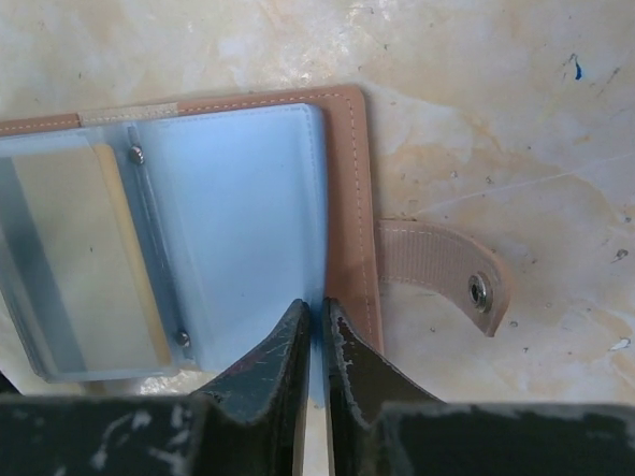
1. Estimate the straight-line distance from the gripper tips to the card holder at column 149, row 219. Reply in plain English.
Something like 6.4 cm.
